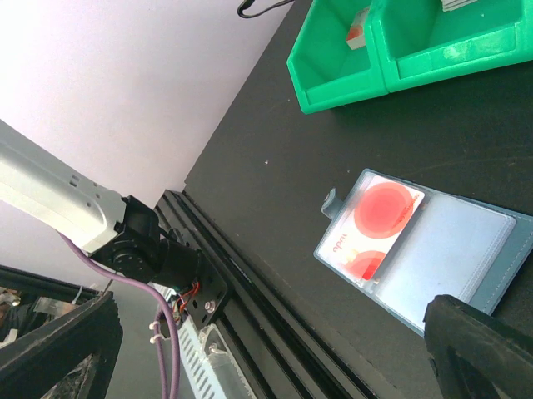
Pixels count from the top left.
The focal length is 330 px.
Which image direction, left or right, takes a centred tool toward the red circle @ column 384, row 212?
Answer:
right
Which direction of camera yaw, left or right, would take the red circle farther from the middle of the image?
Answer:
left
